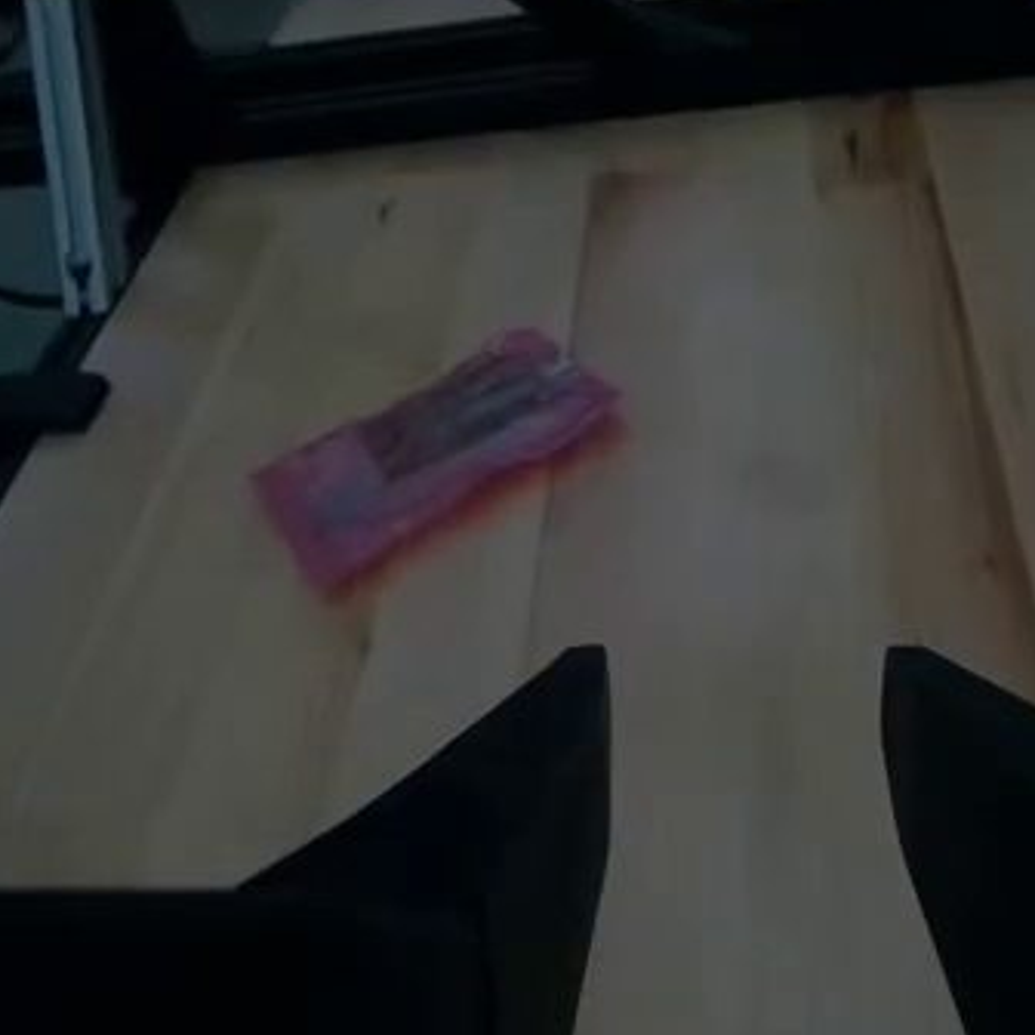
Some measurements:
Prompt: Length of the small shiny red candy packet seen at x=355, y=494 (longest side)?
Response: 110 mm

Prompt: For this image, determine the depth of the small shiny red candy packet seen at x=355, y=494.
Response: 316 mm

